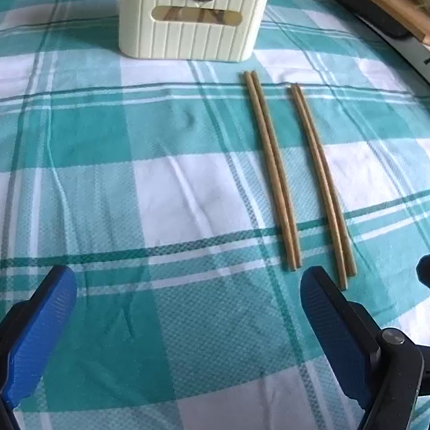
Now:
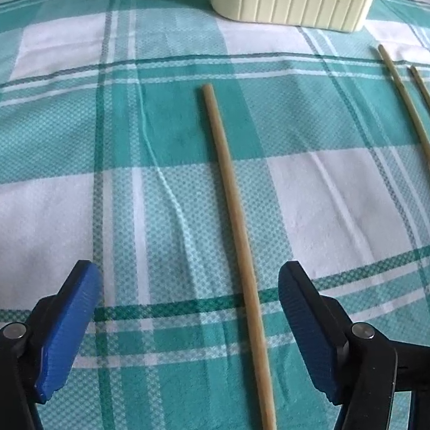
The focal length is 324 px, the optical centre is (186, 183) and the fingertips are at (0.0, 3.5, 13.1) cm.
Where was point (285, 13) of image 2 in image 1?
[176, 50]
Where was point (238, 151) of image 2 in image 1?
[112, 157]
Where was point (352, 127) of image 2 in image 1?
[213, 137]
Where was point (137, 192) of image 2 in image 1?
[37, 184]
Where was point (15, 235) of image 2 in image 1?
out of view
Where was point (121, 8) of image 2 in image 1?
[47, 49]
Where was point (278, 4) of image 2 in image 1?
[169, 43]
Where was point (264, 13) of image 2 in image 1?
[157, 50]
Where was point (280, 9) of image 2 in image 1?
[171, 47]
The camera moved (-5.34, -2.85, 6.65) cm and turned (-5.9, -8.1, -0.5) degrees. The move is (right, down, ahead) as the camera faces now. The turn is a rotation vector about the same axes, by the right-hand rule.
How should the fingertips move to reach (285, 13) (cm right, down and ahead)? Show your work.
Same point in image 1: (176, 50)
Lens distortion: too large to triangulate
Depth ≈ 25.5 cm
Right of the camera ≈ 9.0 cm
Down from the camera ≈ -15.4 cm
Offset = (right, down, depth) − fingertips = (9.0, -15.4, 25.5) − (0.0, 3.5, 13.1) = (9.0, -18.9, 12.4) cm
Between the fingers? no
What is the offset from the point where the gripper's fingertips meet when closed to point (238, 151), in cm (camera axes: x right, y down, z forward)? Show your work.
Same point in image 1: (112, 157)
Lens distortion: small
Corrected for the turn = (112, 157) rotated by (5.9, 8.1, 0.5) degrees = (159, 123)
Shift in x = 159 − 238 = -79 px
Pixels from centre = 159 − 186 = -27 px
Depth = (focal length × move right − pixels from centre × move ahead) ÷ shift = (324 × (-5.34) − (-27) × 6.65) ÷ (-79) = (-1730.16 − (-179.55)) ÷ (-79) = -1550.61 ÷ (-79) = 19.6 cm
Right of the camera = (x − centre x) × depth ÷ focal length = (238 − 186) × 19.6 ÷ 324 = 3.1 cm
Down from the camera = (y − centre y) × depth ÷ focal length = (151 − 183) × 19.6 ÷ 324 = -1.9 cm
Offset = (right, down, depth) − fingertips = (3.1, -1.9, 19.6) − (0.0, 3.5, 13.1) = (3.1, -5.4, 6.5) cm
Between the fingers? no
